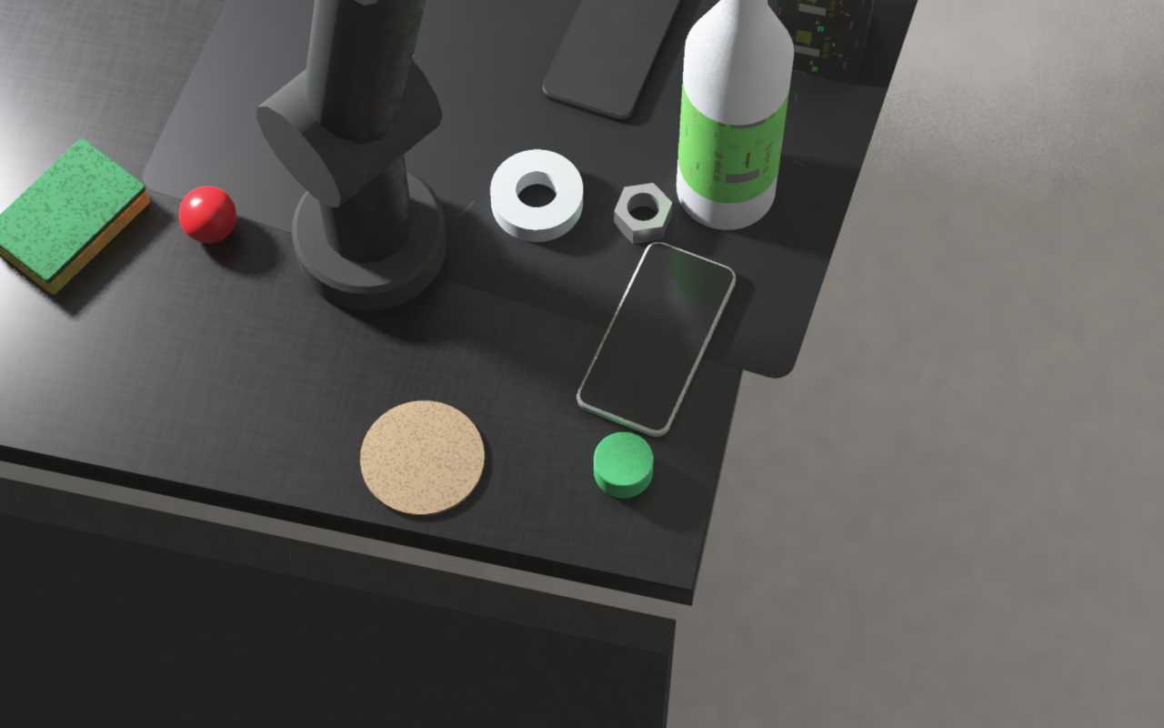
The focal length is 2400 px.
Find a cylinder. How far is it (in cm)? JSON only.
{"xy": [623, 464], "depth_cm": 171.2}
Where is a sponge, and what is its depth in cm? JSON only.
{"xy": [69, 216], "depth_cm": 180.1}
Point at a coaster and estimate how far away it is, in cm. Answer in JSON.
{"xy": [422, 458], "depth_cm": 173.5}
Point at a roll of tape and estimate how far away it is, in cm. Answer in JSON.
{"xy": [545, 217], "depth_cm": 180.6}
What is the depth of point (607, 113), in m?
1.859
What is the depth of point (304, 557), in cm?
127.0
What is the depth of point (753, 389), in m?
2.591
